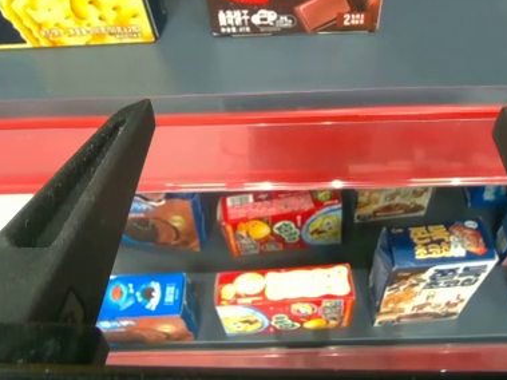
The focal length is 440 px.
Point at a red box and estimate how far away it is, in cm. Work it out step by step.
Position in the image: (286, 299)
Edges: (216, 304), (353, 295)
Size in the image = sqrt((353 - 216)^2 + (304 - 295)^2) = 137 px
Real size: about 15.4 cm
Distance = focal length * real size / size in the image = 440 * 15.4 / 137 = 49.5 cm
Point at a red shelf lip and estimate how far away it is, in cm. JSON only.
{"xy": [415, 145], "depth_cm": 20.8}
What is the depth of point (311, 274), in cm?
50.1
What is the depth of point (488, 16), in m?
0.246
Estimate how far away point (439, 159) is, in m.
0.208
